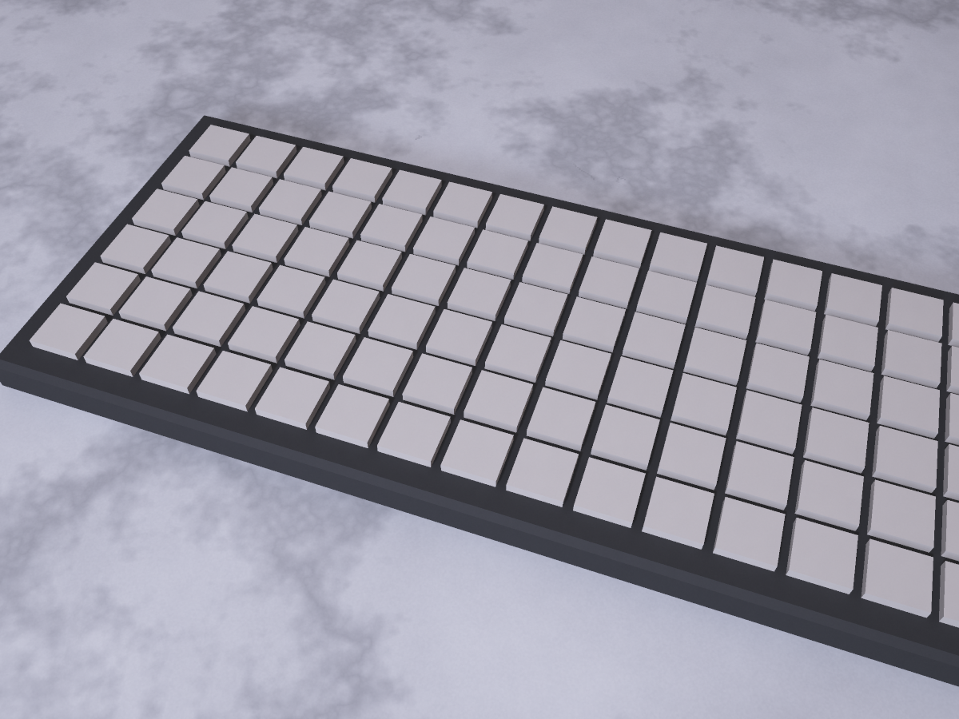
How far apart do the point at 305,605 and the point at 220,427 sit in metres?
0.057

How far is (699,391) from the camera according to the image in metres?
0.271

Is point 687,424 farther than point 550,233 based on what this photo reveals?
No

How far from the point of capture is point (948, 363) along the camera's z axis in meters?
0.282

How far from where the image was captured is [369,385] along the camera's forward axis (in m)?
0.272

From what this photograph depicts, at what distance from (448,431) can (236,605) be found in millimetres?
74

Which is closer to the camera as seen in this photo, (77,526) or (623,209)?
(77,526)

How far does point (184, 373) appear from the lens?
0.895 ft

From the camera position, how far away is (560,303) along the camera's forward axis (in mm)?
292

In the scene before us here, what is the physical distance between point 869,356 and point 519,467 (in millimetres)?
115

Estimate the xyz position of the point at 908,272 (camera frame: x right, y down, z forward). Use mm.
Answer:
(151, -31, 326)

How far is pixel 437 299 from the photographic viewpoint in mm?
293

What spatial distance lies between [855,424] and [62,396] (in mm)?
235

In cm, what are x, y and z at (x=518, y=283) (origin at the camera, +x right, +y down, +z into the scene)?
(1.3, -2.5, 30.1)

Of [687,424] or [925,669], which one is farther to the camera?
[687,424]

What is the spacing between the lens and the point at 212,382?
271 millimetres

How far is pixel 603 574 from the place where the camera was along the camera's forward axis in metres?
0.251
